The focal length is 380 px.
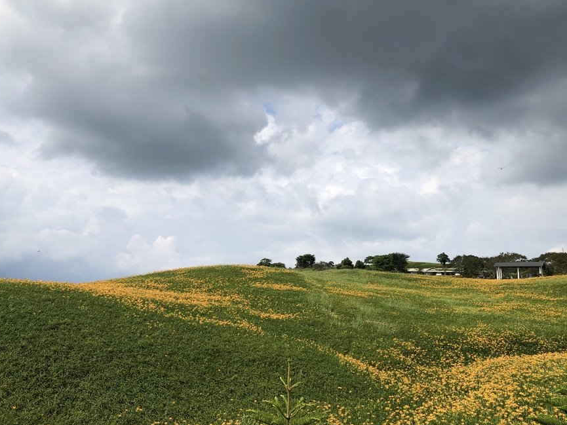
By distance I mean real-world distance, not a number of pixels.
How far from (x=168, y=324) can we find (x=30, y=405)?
909cm

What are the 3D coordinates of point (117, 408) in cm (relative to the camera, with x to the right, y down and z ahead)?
(-676, 804, 1555)

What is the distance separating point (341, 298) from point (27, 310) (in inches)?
1050

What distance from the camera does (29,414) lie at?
578 inches

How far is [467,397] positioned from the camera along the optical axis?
17.5 m

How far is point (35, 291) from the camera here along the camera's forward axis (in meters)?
26.4

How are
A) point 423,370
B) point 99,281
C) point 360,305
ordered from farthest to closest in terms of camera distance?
point 99,281
point 360,305
point 423,370

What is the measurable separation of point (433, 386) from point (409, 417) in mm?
4569

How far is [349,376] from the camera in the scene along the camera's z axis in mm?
19875

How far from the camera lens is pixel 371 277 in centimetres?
6334

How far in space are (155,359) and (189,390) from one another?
2.99 metres

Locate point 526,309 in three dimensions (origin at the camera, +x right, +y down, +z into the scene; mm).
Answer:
(24985, 10038, 38967)

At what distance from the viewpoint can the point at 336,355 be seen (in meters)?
22.6

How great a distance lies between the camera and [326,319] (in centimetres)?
3028

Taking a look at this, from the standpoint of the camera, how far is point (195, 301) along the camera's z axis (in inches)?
1208

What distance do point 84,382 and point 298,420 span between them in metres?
13.0

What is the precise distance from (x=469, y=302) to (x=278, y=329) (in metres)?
26.9

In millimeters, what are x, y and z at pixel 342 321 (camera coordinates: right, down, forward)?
(4713, 8800, 30333)

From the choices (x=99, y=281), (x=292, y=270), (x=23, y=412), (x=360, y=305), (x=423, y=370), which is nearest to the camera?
(x=23, y=412)

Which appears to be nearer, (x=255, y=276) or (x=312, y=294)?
(x=312, y=294)

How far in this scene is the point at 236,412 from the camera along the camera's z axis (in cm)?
1606

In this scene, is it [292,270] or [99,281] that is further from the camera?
[292,270]
